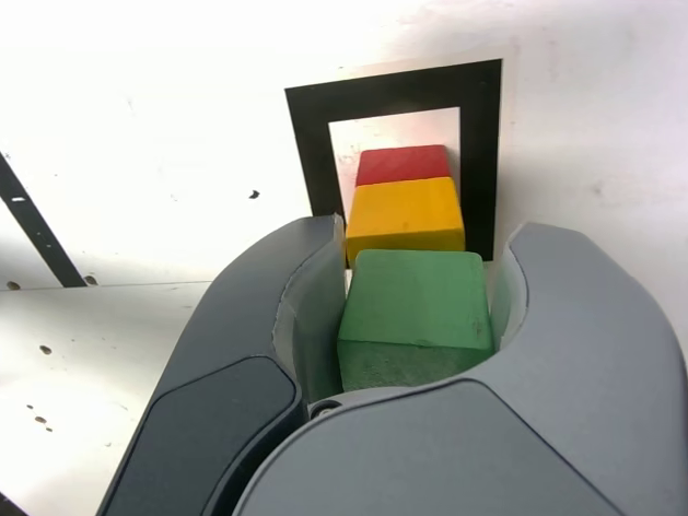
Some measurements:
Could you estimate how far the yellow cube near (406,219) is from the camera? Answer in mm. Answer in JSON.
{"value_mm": 152}
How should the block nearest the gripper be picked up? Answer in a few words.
Grip its opposite sides gently.
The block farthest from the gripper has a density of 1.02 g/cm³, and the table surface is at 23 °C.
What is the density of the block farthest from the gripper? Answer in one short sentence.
Its density is 1.02 g/cm³.
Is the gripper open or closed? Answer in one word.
Open
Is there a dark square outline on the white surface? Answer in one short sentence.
Yes, there is a dark square outline on the white surface.
